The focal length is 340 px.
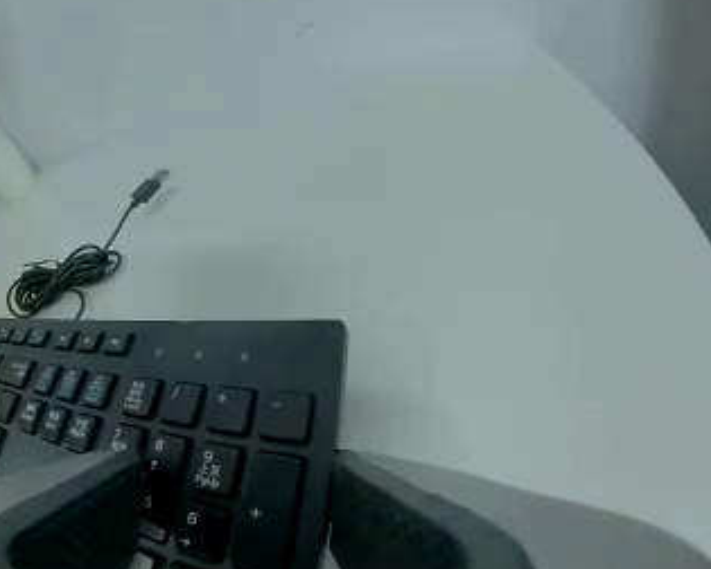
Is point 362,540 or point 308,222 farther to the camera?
point 308,222

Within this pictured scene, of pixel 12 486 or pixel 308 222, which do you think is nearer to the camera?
pixel 12 486

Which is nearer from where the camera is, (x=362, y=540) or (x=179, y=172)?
(x=362, y=540)

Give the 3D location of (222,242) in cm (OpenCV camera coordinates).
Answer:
(-7.3, -2.4, 17.9)

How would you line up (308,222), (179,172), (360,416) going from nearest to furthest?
(360,416), (308,222), (179,172)

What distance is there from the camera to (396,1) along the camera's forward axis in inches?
11.10

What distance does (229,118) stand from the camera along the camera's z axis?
28.7cm

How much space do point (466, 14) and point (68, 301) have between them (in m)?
0.418

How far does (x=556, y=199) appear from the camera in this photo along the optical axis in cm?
16.1

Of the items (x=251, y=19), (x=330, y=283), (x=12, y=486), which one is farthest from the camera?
(x=251, y=19)

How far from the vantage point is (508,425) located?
107 mm

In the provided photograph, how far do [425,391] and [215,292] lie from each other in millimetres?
106

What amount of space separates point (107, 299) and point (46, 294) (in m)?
0.052

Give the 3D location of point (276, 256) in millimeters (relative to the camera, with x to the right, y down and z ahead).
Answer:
(-38, -14, 166)

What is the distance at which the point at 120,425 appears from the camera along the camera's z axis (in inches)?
3.59

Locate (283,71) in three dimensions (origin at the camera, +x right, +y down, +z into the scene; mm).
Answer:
(-66, -234, 334)

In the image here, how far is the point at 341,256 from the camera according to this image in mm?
159

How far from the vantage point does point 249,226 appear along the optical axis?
18.3 cm

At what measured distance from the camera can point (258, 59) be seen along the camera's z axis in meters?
0.323

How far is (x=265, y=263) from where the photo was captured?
0.164m

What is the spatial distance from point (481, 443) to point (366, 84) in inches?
10.71

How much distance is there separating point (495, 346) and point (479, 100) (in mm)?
180

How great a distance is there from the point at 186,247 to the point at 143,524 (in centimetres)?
14.7
